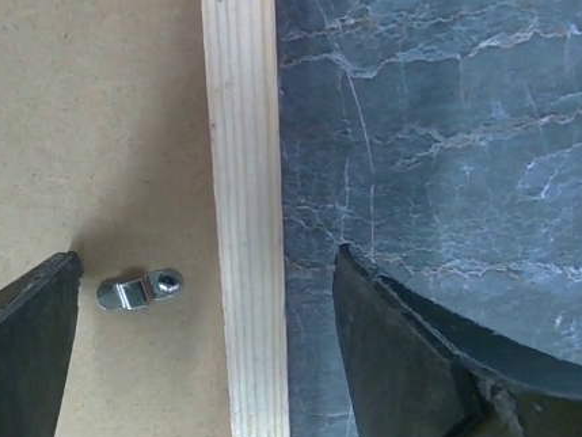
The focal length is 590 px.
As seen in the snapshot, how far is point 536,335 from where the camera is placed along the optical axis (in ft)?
0.558

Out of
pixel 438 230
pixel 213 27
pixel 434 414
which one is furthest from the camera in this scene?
pixel 438 230

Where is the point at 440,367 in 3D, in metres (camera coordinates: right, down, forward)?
(0.020, 0.020, 0.083)

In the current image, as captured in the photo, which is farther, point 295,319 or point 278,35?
point 295,319

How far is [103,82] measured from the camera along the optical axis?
142 mm

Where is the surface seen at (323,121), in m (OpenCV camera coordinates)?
(0.008, -0.024, 0.148)

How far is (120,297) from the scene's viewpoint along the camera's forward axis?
0.521ft

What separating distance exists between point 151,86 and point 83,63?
18mm

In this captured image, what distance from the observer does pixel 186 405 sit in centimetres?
17.3

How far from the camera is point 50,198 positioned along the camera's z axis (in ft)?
0.495

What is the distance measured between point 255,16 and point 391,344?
7.5cm

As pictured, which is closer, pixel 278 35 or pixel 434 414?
pixel 434 414

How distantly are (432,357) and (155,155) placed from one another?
0.296 ft

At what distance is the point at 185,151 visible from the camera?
14.9 centimetres

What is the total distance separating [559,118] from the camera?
15.1 centimetres

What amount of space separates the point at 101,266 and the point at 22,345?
62mm

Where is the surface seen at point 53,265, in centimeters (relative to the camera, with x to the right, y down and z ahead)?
(-5.2, 1.0, 12.4)

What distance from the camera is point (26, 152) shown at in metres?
0.147

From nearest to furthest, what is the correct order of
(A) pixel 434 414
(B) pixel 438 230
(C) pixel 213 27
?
(A) pixel 434 414, (C) pixel 213 27, (B) pixel 438 230

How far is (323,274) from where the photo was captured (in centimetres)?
16.2

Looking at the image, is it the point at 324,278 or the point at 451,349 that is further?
the point at 324,278

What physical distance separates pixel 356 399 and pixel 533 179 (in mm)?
72

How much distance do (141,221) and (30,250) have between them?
33 mm
